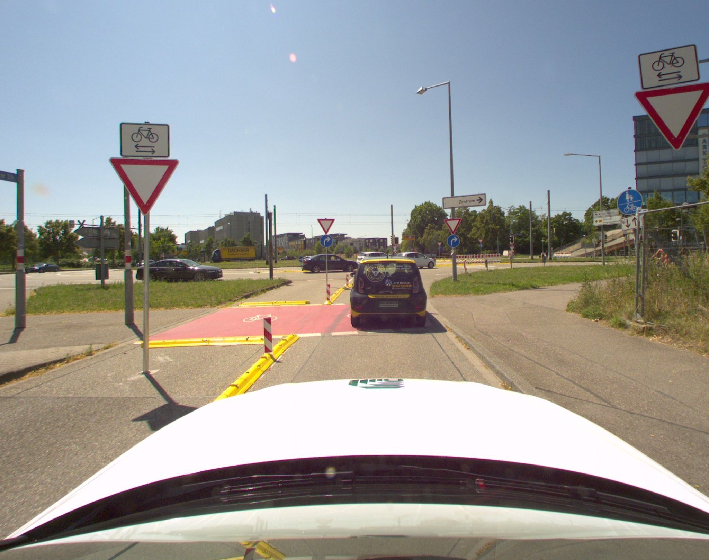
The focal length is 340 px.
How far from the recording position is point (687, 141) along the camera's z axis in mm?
3779

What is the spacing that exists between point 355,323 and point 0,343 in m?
6.58

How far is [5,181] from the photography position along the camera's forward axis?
767 cm

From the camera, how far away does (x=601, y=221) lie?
90.6 feet

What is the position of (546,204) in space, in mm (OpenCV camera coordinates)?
(24331, -9517, 40478)

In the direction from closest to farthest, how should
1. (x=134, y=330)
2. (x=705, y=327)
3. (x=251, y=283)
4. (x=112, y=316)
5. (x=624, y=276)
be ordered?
(x=705, y=327) < (x=624, y=276) < (x=134, y=330) < (x=112, y=316) < (x=251, y=283)

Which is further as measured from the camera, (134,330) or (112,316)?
(112,316)

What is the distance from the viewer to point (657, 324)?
201 inches

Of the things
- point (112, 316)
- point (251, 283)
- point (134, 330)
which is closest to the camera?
point (134, 330)

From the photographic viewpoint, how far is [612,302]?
6.54 meters

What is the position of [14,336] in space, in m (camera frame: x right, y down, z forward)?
(-6.70, 1.08, 7.15)

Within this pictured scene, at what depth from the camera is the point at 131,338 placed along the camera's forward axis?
6638mm

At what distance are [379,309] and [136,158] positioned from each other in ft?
15.0

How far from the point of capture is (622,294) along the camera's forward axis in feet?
18.8

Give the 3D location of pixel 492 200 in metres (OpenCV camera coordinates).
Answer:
(29.46, -16.70, 68.58)

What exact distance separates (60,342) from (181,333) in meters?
2.02

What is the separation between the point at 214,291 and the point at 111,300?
3161 mm

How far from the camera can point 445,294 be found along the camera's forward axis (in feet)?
39.8

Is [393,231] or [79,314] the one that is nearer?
[79,314]

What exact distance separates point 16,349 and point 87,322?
2.37m

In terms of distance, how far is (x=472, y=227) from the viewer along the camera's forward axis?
74143mm

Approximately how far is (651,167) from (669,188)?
5503 millimetres
